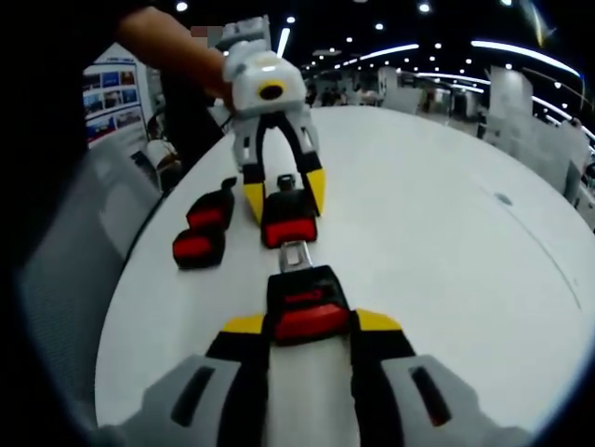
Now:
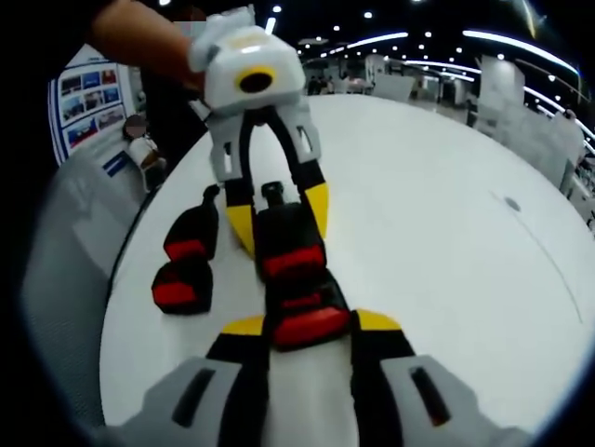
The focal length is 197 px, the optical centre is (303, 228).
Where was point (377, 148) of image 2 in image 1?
[378, 151]
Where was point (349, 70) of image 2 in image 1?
[362, 82]
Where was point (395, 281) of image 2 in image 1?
[378, 247]
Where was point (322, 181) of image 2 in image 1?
[319, 167]
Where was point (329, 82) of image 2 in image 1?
[343, 94]
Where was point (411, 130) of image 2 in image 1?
[413, 137]
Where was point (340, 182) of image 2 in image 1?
[340, 177]
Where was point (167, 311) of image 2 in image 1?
[183, 267]
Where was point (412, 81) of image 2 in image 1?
[420, 92]
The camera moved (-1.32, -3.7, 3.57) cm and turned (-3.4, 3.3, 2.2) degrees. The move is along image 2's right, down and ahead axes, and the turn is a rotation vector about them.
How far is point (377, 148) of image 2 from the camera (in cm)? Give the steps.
Same point in image 1: (378, 151)
Lens distortion: too large to triangulate
Depth by eye ≈ 33.7 cm
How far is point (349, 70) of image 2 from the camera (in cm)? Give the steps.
Same point in image 1: (362, 82)
Lens distortion: too large to triangulate
Depth by eye ≈ 403.4 cm
